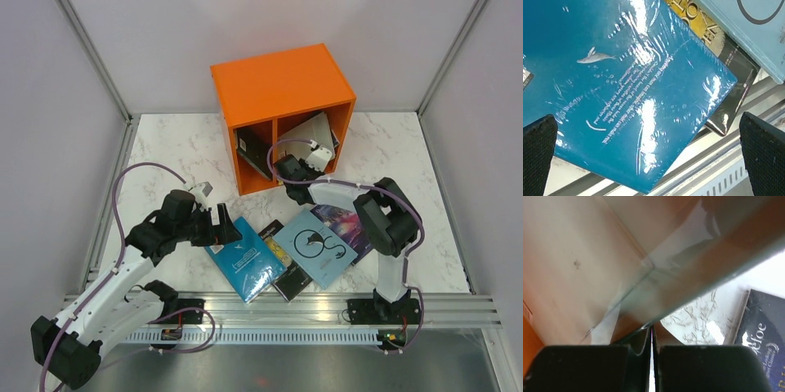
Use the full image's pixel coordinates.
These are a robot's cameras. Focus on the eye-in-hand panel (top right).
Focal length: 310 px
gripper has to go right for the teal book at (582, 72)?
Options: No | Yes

No

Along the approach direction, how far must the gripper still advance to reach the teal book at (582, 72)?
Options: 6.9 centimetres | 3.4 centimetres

6.9 centimetres

